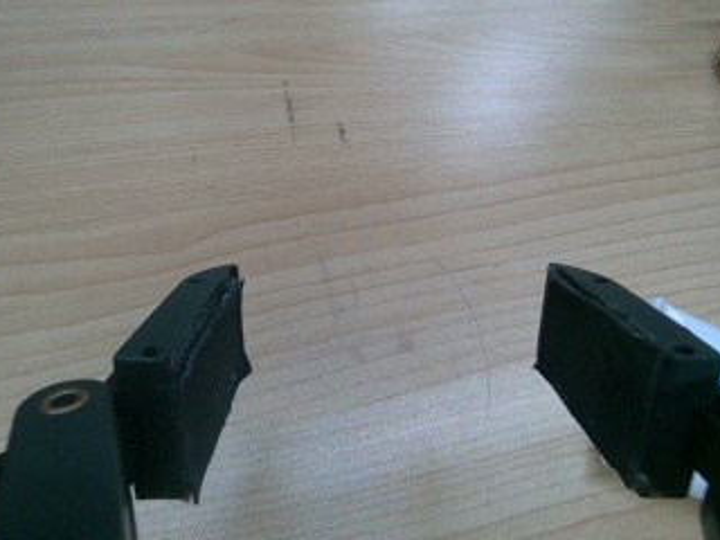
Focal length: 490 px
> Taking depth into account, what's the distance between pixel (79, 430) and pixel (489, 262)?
roughly 0.151 meters
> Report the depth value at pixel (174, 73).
roughly 0.228 meters
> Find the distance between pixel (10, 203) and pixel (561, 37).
roughly 0.280 meters
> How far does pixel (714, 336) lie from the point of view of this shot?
roughly 0.152 meters
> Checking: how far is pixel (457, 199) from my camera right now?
roughly 0.200 meters
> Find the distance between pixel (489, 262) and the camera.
roughly 0.184 meters
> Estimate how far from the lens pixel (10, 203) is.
roughly 0.180 meters
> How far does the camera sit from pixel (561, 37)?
roughly 0.271 meters
